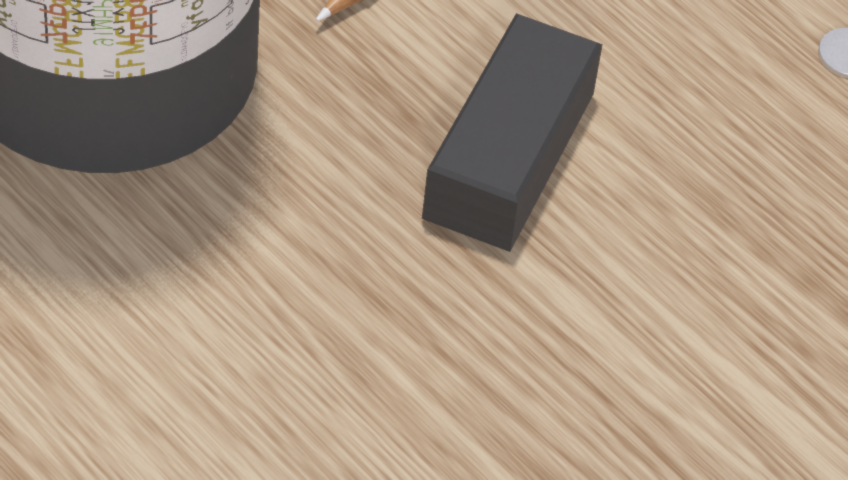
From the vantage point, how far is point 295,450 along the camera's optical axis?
2.427 ft

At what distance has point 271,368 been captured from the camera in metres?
0.755

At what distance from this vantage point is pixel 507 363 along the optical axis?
76.2 centimetres

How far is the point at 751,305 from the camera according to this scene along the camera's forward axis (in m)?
0.780

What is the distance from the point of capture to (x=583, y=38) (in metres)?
0.805

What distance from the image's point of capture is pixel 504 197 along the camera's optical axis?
76.8 cm

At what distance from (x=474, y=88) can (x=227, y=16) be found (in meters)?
0.074

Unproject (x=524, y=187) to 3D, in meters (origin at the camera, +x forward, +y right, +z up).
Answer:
(0.771, 0.027, 0.014)

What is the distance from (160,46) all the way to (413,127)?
0.291 feet

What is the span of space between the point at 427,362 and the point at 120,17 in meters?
0.123

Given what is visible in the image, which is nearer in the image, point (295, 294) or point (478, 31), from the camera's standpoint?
point (295, 294)

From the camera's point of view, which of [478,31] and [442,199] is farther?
[478,31]

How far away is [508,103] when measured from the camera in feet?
2.585

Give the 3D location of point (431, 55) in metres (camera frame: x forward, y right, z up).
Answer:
(0.830, 0.002, 0.054)

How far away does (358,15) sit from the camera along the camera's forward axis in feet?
2.748

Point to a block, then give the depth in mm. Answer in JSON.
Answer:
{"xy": [511, 132], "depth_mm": 781}
